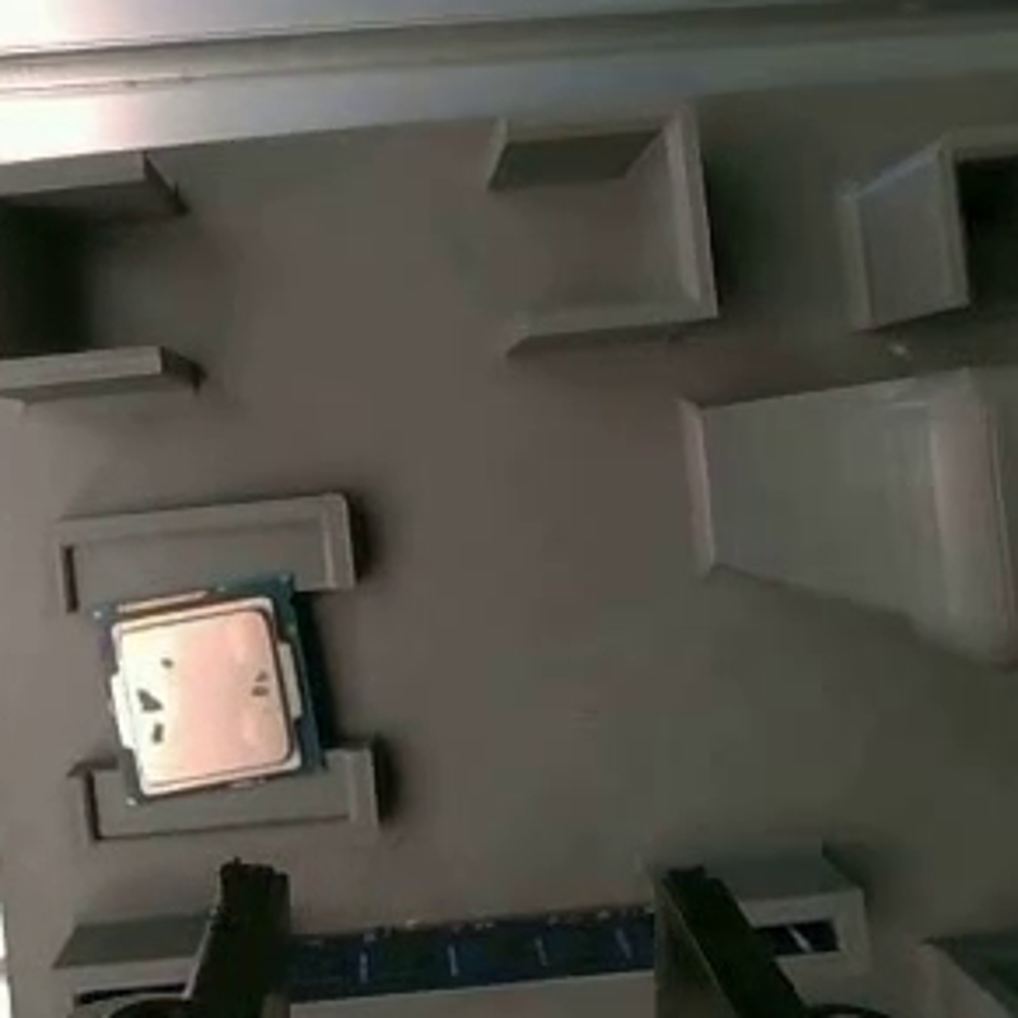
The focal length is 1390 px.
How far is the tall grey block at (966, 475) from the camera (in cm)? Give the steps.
Actual span ~ 2.8 cm
Endpoints: (956, 372), (984, 658)
Apparent span = sqrt((984 - 956)**2 + (658 - 372)**2) = 287 px
Distance from the camera = focal length * actual span / apparent span = 1390 * 2.8 / 287 = 13.6 cm
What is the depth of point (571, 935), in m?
0.259
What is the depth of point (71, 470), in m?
0.270
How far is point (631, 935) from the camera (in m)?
0.257
